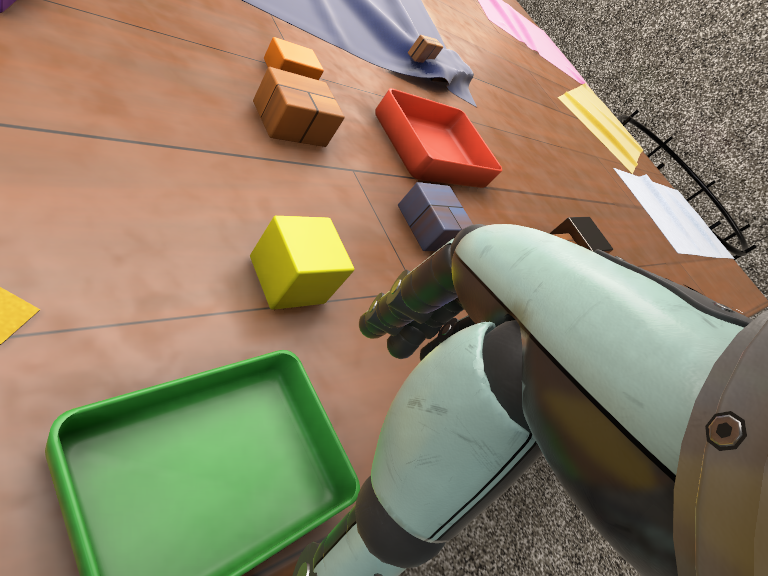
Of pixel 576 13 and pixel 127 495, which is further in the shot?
pixel 576 13

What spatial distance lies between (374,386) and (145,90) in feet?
0.923

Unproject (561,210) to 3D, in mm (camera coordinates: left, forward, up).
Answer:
(-270, 716, 118)

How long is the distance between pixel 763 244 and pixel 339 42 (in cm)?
205.2

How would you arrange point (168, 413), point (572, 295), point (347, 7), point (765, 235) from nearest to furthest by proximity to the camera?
point (572, 295) → point (168, 413) → point (347, 7) → point (765, 235)

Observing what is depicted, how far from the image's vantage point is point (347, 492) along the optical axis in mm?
248

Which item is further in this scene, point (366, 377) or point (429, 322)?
point (366, 377)

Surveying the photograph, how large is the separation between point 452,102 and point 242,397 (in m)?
0.596

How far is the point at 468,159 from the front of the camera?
2.019 feet

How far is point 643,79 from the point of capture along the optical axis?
2167 millimetres

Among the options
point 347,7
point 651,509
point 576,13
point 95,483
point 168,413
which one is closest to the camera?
point 651,509

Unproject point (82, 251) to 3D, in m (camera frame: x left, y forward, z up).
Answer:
(0.166, 0.259, 0.020)

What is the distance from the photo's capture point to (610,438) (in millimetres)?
62

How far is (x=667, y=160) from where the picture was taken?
83.44 inches

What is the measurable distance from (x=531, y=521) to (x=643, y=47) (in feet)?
6.877

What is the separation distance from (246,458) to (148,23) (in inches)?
14.93

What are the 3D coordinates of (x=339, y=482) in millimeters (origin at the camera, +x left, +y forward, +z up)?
(24, 255, -105)

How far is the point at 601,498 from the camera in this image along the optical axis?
0.063m

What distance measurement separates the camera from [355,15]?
26.99 inches

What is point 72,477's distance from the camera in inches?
7.80

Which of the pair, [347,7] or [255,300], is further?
[347,7]

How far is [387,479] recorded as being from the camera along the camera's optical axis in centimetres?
9.9

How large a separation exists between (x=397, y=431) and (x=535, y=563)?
1.429 meters
